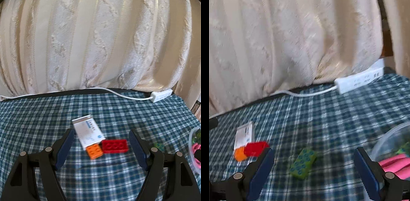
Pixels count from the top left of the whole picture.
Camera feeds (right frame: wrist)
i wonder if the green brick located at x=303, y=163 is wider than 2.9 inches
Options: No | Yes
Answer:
No
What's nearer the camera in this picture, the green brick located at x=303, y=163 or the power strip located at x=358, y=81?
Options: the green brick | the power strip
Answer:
the green brick
